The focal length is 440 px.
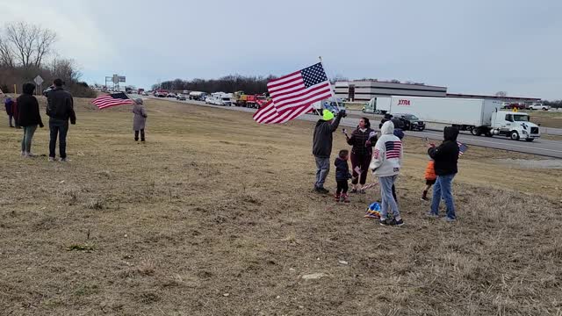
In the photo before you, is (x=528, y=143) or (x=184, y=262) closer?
(x=184, y=262)

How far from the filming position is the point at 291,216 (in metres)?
7.46

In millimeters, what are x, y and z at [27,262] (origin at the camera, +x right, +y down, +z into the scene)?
(-2677, 1109, 4695)

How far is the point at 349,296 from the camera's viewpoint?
182 inches

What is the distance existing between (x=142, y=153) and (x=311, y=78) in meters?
6.13

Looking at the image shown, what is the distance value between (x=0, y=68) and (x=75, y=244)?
80.0 m

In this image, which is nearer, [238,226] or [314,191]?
[238,226]

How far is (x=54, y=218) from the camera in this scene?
6.19 metres

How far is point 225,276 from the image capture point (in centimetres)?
486

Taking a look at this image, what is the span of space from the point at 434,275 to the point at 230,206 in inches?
142

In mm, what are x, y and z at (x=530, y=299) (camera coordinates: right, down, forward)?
(2677, 1520, 4762)

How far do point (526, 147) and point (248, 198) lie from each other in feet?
93.5

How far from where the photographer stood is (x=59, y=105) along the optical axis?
1033cm

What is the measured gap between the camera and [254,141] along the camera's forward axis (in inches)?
863

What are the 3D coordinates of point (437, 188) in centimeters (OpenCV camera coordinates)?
(285, 55, 807)

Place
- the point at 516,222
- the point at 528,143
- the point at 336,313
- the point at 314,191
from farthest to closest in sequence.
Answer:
1. the point at 528,143
2. the point at 314,191
3. the point at 516,222
4. the point at 336,313

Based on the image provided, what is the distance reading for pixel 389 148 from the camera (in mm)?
7465

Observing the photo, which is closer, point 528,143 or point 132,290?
point 132,290

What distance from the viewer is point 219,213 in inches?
282

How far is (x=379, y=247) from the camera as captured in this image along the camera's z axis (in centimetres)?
626

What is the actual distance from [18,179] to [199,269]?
5344 mm

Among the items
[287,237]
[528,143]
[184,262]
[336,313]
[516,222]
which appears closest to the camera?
[336,313]

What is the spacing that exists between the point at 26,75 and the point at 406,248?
82169mm
